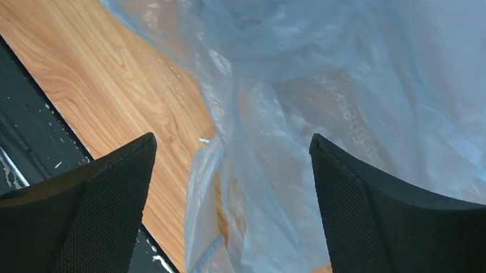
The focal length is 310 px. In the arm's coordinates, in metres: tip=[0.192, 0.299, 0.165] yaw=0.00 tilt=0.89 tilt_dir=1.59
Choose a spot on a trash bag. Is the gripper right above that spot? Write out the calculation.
Trash bag: at (343, 45)
Going straight down, the gripper lands at: (241, 125)
Error right in the picture ≈ 0.091 m
Error up in the picture ≈ 0.072 m
Picture right, in the arm's axes = (cos(yaw), sin(yaw)) = (cos(0.00), sin(0.00)) = (1.000, 0.000)
Picture up, in the arm's axes = (-sin(yaw), cos(yaw)) = (0.000, 1.000)
Move = error right * picture right + error up * picture up = 0.091 * (1.000, 0.000) + 0.072 * (0.000, 1.000) = (0.091, 0.072) m
Target = tip + move = (0.192, 0.299) + (0.091, 0.072) = (0.283, 0.371) m
Length of the move = sqrt(0.091^2 + 0.072^2) = 0.116 m
Lined up (within 0.02 m)? 0.116 >= 0.02, so no
